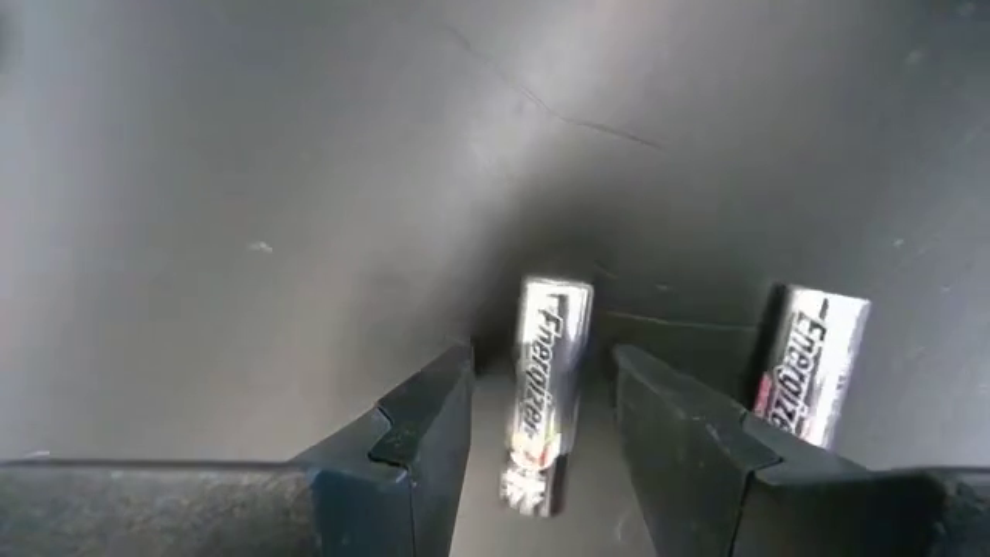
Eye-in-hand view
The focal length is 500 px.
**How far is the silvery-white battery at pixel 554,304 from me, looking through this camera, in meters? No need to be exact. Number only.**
0.10

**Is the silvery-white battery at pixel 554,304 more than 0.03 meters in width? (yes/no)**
No

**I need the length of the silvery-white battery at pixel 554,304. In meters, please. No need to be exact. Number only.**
0.05

